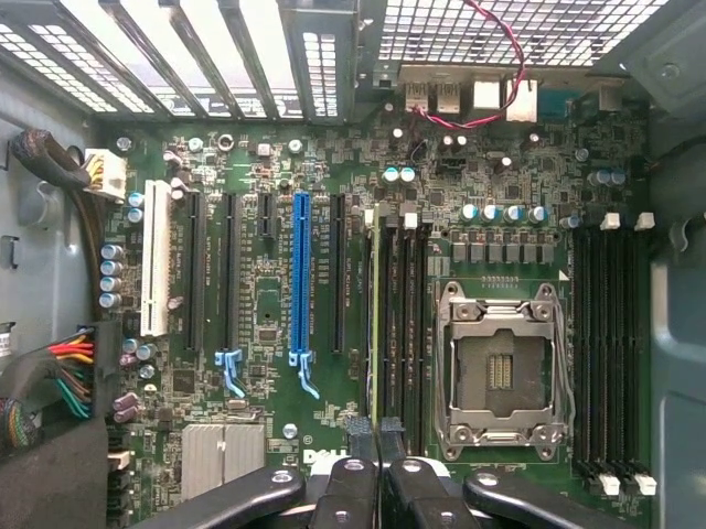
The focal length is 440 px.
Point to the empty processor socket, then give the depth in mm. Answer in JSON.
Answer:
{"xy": [503, 368], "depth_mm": 252}

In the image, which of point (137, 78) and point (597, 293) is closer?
point (137, 78)

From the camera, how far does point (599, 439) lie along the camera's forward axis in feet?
0.82

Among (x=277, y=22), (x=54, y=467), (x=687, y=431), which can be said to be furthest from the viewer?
(x=687, y=431)

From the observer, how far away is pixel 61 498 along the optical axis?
0.613ft

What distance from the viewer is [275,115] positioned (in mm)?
245

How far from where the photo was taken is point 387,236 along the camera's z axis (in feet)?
0.82

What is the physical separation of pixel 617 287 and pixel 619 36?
0.14 metres

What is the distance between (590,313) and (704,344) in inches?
2.14

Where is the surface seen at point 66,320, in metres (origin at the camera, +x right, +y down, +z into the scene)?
(-0.152, 0.027, 0.230)

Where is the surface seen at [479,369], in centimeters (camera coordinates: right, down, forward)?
(7.4, 5.8, 25.1)

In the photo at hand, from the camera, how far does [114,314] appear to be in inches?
9.79

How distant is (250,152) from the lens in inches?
10.04

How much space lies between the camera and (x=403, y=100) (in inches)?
9.98

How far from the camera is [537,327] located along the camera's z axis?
0.25 meters

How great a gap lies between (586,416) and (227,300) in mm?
218

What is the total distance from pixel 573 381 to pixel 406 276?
116 millimetres

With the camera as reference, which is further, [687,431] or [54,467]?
[687,431]
